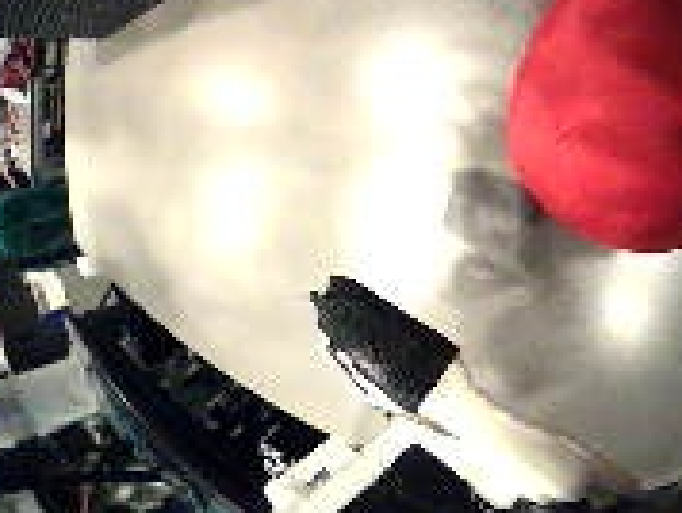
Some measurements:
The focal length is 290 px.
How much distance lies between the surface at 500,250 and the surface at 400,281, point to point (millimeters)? 44mm
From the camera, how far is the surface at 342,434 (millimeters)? 183mm
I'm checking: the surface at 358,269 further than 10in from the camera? no
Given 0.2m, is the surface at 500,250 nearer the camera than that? yes
